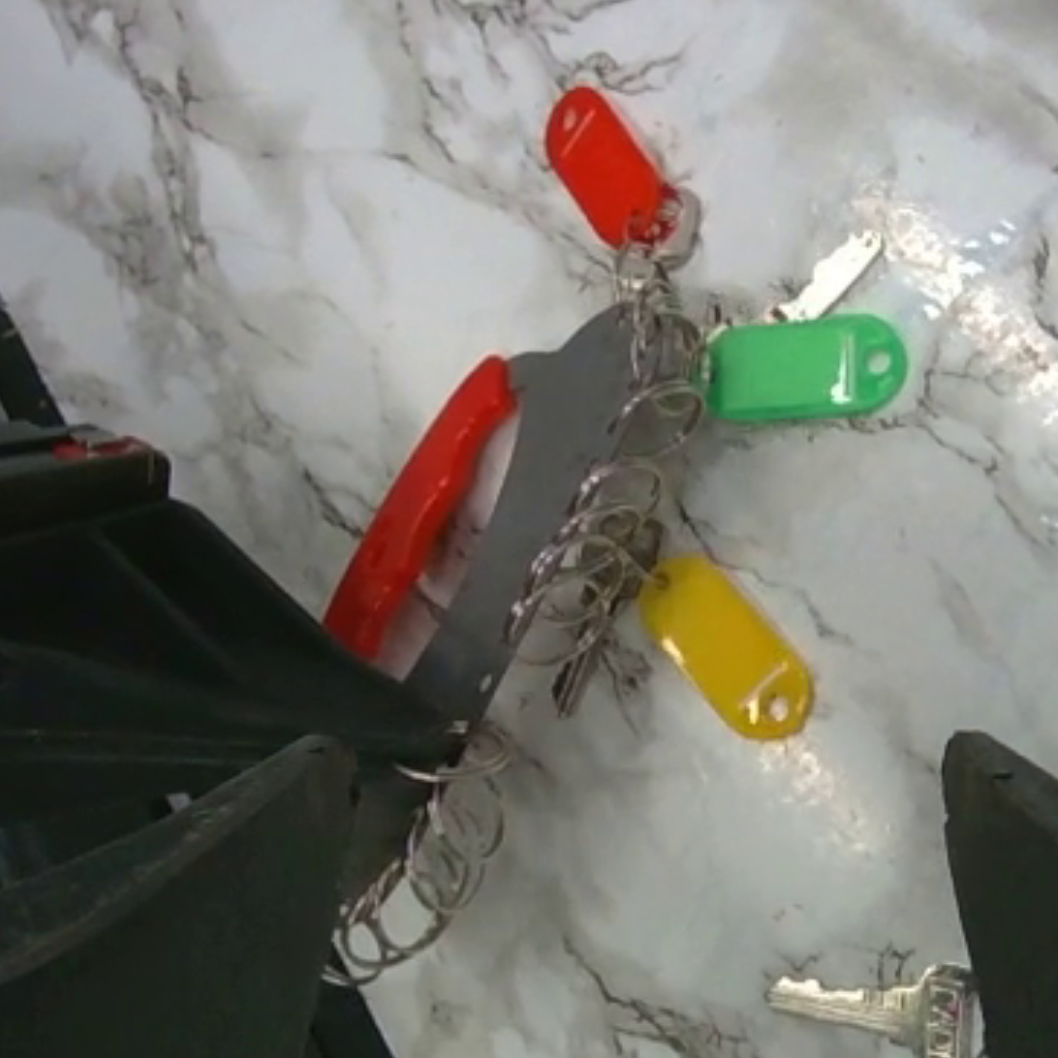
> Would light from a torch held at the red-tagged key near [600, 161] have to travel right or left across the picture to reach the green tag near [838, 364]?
right
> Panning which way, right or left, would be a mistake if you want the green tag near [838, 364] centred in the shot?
left
